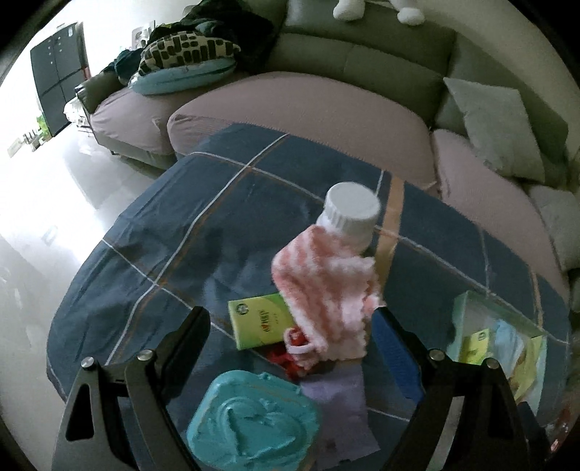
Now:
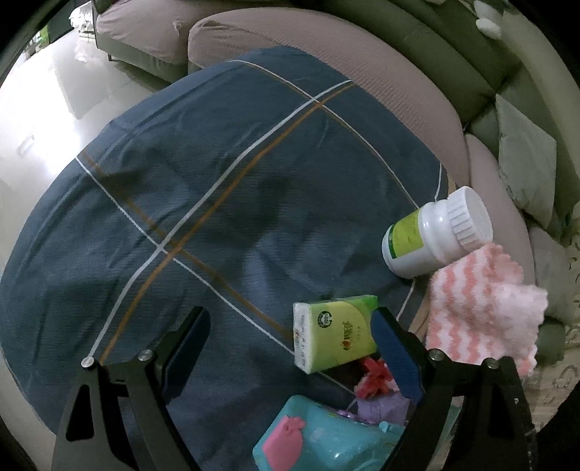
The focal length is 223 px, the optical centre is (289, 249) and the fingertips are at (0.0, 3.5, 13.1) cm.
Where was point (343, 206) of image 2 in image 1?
[267, 236]
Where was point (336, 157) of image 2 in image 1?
[260, 203]
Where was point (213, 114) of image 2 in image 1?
[176, 200]
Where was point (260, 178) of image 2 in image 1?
[206, 233]
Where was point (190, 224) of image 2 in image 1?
[170, 267]
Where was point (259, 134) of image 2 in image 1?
[204, 205]
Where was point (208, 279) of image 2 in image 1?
[181, 298]
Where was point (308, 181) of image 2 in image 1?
[238, 226]
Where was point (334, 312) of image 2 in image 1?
[250, 304]
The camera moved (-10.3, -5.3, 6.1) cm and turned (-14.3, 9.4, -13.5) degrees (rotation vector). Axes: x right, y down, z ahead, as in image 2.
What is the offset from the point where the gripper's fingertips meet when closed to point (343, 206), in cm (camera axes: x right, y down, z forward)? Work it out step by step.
Same point in image 1: (267, 236)
Lens distortion: small
With the camera's turn undone = (267, 236) rotated by (14.3, -9.4, 13.5) degrees = (238, 167)
Shift in x = 238 - 343 = -105 px
Pixels from centre = 238 - 289 = -51 px
Depth = (focal length * move right - pixels from centre * move ahead) / shift = (223 * (-10.3) - (-51) * 6.1) / (-105) = (-2296.9 - (-311.1)) / (-105) = -1985.8 / (-105) = 18.9 cm
Right of the camera ~ 4.8 cm
Down from the camera ~ -3.8 cm
From the fingertips = (right, down, depth) - fingertips = (4.8, -3.8, 18.9) - (0.0, 3.5, 13.1) = (4.8, -7.3, 5.8) cm
Between the fingers? no
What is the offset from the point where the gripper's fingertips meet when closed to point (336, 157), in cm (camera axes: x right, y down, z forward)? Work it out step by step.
Same point in image 1: (260, 203)
Lens distortion: small
With the camera's turn undone = (260, 203) rotated by (14.3, -9.4, 13.5) degrees = (238, 127)
Shift in x = 238 - 336 = -98 px
Pixels from centre = 238 - 289 = -51 px
Depth = (focal length * move right - pixels from centre * move ahead) / shift = (223 * (-10.3) - (-51) * 6.1) / (-98) = (-2296.9 - (-311.1)) / (-98) = -1985.8 / (-98) = 20.3 cm
Right of the camera ~ 4.7 cm
Down from the camera ~ -9.1 cm
From the fingertips = (right, down, depth) - fingertips = (4.7, -9.1, 20.3) - (0.0, 3.5, 13.1) = (4.7, -12.6, 7.2) cm
Between the fingers? no
